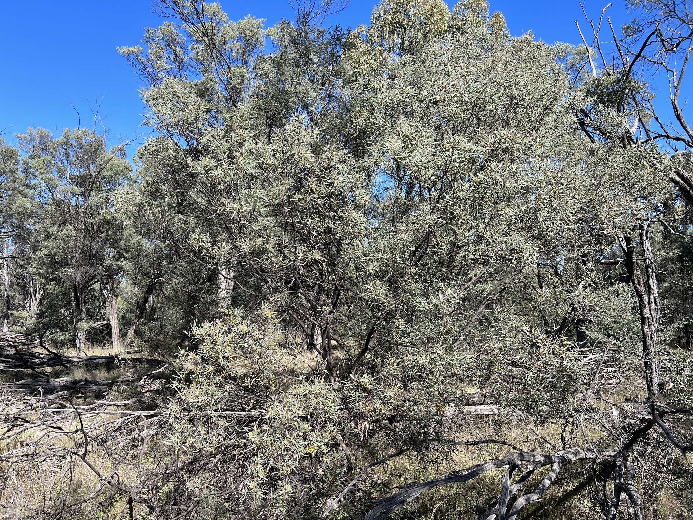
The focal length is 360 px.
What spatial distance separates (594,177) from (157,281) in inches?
507

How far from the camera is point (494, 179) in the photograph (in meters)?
3.75

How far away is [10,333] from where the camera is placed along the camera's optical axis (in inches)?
318

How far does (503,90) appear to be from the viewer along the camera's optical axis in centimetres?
495

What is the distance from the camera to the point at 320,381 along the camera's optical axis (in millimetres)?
4148

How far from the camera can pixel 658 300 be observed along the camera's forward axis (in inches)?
270

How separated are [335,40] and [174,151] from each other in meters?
4.29

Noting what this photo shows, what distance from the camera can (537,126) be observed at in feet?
17.5

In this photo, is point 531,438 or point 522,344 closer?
point 522,344

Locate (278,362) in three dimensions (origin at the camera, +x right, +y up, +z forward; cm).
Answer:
(-76, -114, 401)

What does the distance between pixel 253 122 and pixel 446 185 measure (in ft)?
13.9

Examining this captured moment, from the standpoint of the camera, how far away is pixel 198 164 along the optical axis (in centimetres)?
466

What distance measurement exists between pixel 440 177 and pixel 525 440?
4.43 meters

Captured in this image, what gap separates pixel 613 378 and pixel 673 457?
0.86m

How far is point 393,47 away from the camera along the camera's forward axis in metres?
9.23

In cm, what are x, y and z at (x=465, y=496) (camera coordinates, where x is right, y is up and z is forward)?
(153, -304, 461)

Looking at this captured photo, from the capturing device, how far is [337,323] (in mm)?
5438

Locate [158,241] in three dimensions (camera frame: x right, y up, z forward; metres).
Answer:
(-5.41, 0.53, 10.30)

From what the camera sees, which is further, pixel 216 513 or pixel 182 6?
pixel 182 6

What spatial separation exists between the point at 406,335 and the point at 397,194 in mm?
2000

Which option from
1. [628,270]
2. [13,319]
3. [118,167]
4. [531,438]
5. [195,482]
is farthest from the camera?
[13,319]

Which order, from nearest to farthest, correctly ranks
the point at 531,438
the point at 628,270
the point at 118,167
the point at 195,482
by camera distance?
the point at 195,482 < the point at 531,438 < the point at 628,270 < the point at 118,167

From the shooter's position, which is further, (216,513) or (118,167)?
(118,167)
